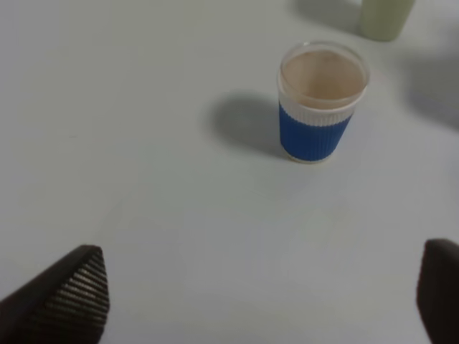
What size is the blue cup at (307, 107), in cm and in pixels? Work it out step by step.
Actual size ≈ 6.9 cm
Edge pixels: (285, 149), (340, 45)
Apparent size = sqrt((340 - 285)^2 + (149 - 45)^2) = 118 px
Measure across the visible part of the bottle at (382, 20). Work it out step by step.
Actual size ≈ 3.0 cm
Edge pixels: (361, 20), (405, 20)
Apparent size = 405 - 361 = 44 px
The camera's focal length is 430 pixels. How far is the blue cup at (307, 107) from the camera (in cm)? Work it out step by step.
Depth = focal length * actual size / apparent size = 430 * 6.9 / 118 = 25.1 cm
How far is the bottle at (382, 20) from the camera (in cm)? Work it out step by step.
Depth = focal length * actual size / apparent size = 430 * 3.0 / 44 = 29.3 cm
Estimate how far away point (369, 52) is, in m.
0.318
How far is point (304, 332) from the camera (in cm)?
21.2
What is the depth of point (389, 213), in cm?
24.7
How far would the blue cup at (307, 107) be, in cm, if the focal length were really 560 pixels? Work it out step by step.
Depth = focal length * actual size / apparent size = 560 * 6.9 / 118 = 32.7 cm
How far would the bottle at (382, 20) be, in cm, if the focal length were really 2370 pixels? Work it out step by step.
Depth = focal length * actual size / apparent size = 2370 * 3.0 / 44 = 161.6 cm
